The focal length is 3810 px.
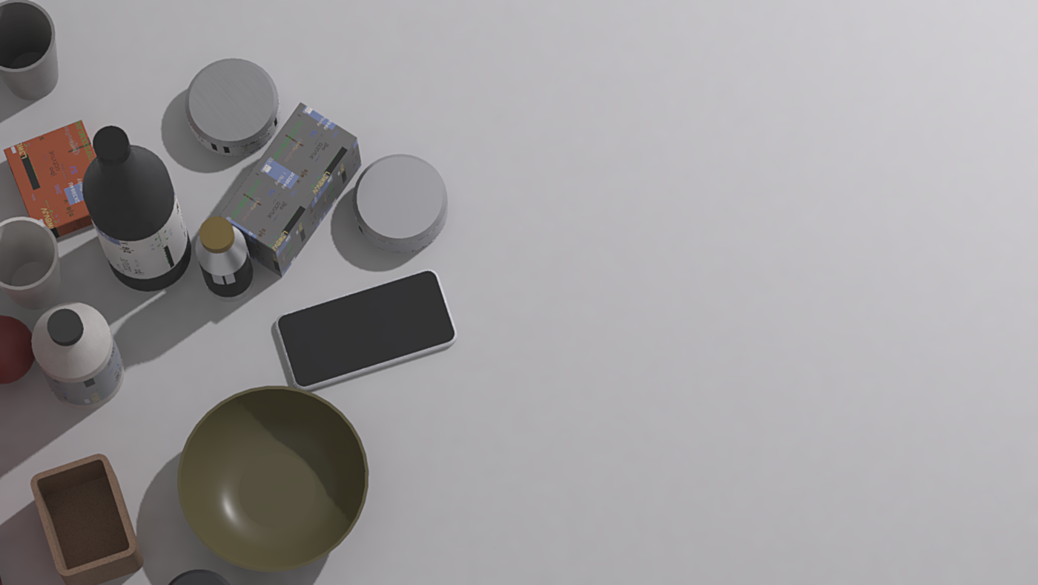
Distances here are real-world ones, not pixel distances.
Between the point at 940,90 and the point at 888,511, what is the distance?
0.398 metres

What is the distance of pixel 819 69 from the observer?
3.480m

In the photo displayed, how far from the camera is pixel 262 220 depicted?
11.036 ft

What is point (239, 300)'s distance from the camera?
3424 millimetres

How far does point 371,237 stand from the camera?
11.197 ft

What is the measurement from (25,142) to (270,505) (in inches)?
15.85

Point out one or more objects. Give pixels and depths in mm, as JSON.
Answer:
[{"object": "box", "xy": [54, 177], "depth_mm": 3430}, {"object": "bottle", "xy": [224, 260], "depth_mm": 3321}]

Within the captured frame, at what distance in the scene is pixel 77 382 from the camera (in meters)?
3.311

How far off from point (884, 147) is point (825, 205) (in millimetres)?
77

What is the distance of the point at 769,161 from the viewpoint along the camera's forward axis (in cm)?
345.5

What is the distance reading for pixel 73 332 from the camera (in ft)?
10.698

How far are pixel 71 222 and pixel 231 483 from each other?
0.917ft

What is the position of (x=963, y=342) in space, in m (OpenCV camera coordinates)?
(0.397, 0.045, 3.403)

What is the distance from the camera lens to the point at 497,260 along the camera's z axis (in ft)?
11.259

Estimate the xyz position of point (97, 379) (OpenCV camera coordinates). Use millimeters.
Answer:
(-368, 76, 3326)
